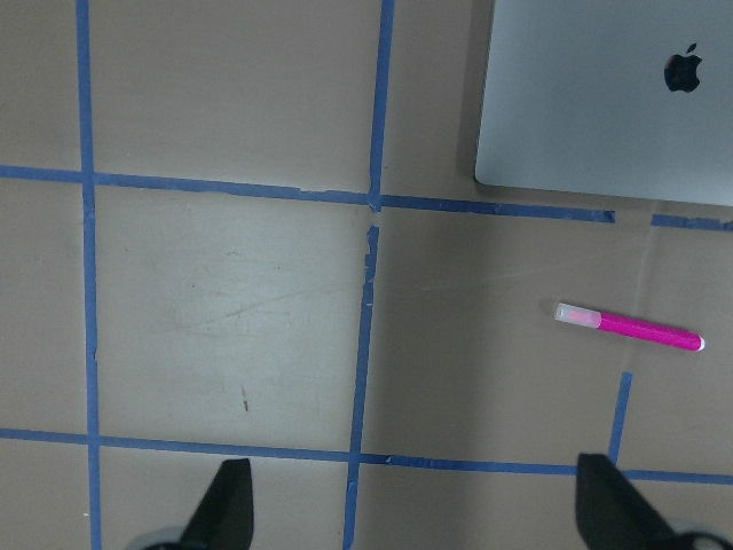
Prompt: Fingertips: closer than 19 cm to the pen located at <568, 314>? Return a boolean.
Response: False

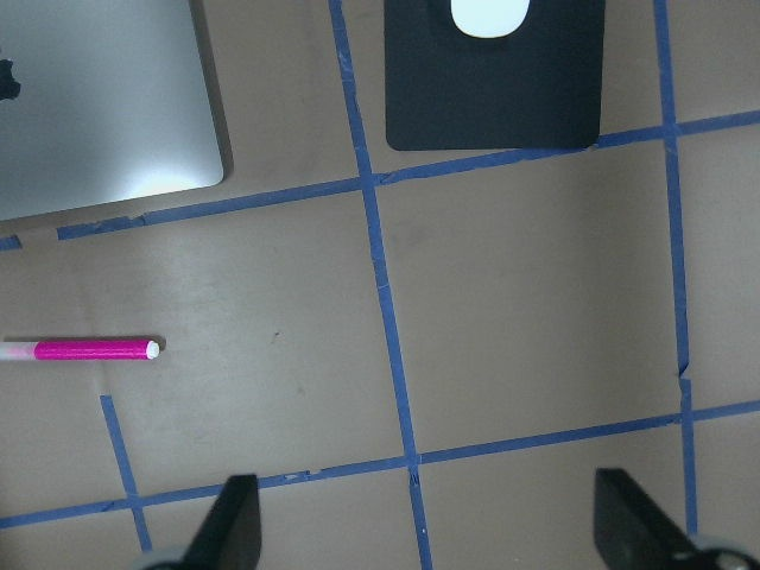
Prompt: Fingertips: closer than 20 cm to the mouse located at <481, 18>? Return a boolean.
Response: False

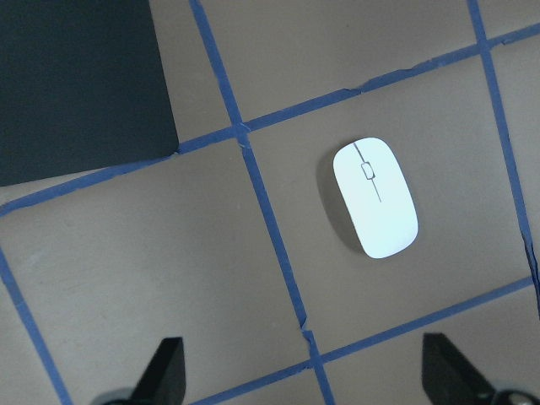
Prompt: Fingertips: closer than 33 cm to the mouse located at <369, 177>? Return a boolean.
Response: True

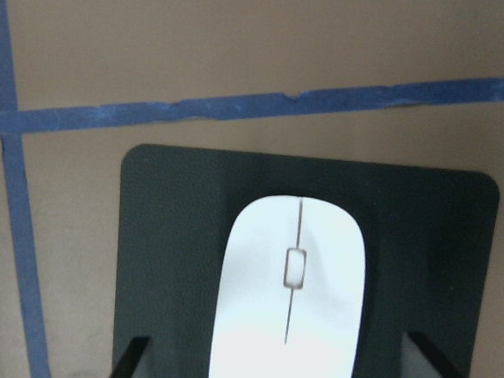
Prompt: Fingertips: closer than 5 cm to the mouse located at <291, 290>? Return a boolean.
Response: True

